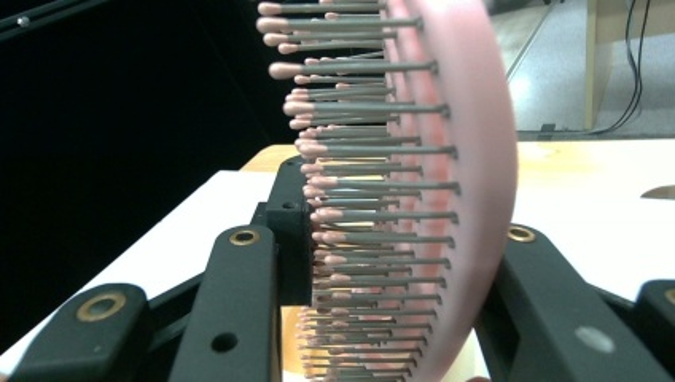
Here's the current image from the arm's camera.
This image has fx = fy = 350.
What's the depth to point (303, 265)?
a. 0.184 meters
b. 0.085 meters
b.
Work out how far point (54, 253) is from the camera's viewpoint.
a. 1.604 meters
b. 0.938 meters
b.
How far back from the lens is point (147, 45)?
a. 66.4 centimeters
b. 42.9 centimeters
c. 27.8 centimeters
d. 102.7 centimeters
d.
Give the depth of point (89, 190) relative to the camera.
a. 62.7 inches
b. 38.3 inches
b.
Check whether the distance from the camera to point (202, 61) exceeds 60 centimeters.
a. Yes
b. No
a.
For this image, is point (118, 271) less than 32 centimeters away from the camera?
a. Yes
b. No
b.
